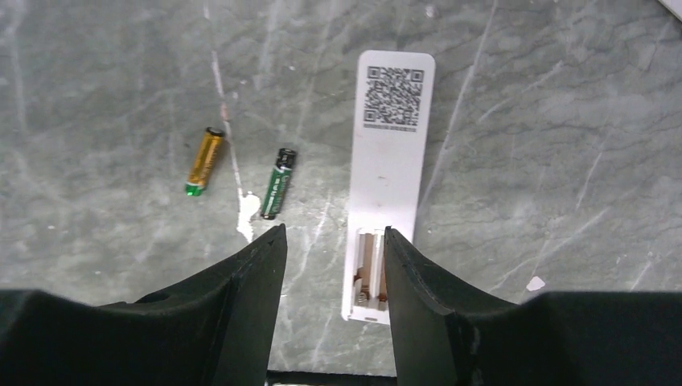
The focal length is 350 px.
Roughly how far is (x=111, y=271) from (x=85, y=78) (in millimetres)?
133

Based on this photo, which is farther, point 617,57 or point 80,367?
point 617,57

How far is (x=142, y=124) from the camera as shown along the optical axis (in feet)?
0.688

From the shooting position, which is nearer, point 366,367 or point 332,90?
point 332,90

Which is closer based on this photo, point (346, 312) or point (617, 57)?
point (617, 57)

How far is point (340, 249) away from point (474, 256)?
79mm

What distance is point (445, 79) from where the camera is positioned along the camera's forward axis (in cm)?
17.6

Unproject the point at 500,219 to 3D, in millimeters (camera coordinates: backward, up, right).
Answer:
(-193, -15, 85)

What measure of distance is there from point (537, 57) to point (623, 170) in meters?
0.073

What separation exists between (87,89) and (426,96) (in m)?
0.200

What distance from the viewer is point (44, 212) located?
24.2 centimetres

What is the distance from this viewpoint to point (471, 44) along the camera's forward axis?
0.555ft

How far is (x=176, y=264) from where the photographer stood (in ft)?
0.779

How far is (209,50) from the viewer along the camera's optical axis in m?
0.190

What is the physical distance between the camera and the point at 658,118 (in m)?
0.166

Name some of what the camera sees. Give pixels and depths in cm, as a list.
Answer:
- worktop [104, 88]: 20.6 cm
- orange battery [203, 161]: 20.1 cm

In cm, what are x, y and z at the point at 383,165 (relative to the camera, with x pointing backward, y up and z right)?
(-17.2, 1.3, 1.8)

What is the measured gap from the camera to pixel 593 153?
6.89 inches
